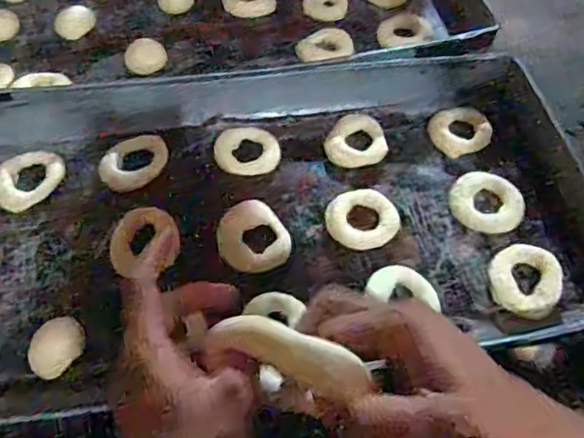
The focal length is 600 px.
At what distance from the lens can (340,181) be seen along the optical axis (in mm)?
748

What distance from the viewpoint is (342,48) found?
2.835 ft

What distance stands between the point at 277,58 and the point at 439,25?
26.5cm

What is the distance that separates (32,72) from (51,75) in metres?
0.027

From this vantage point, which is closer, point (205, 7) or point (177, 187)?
point (177, 187)

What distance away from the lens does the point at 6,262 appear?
0.702 m

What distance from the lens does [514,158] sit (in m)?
0.771

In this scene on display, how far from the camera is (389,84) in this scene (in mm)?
818

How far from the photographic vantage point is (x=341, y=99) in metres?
0.832

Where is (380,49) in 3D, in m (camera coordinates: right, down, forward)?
(0.126, -0.242, 0.831)

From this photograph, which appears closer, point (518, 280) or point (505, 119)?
point (518, 280)

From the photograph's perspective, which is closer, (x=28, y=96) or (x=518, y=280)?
(x=518, y=280)

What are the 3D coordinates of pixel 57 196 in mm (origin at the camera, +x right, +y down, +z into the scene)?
(-297, -29, 749)

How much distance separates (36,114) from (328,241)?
0.440 m

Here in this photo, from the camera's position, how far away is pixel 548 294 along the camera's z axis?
0.684 m

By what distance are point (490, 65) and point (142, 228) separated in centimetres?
49.2

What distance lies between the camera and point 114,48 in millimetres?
864

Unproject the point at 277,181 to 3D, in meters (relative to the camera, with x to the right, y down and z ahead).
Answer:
(-0.019, -0.050, 0.750)

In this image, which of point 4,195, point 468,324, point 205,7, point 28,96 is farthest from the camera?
point 205,7

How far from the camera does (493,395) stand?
324mm

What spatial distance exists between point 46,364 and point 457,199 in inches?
19.29

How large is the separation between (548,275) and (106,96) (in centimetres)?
60.6

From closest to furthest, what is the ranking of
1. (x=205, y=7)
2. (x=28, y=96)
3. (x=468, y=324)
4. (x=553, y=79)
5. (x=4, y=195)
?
(x=468, y=324)
(x=4, y=195)
(x=28, y=96)
(x=205, y=7)
(x=553, y=79)
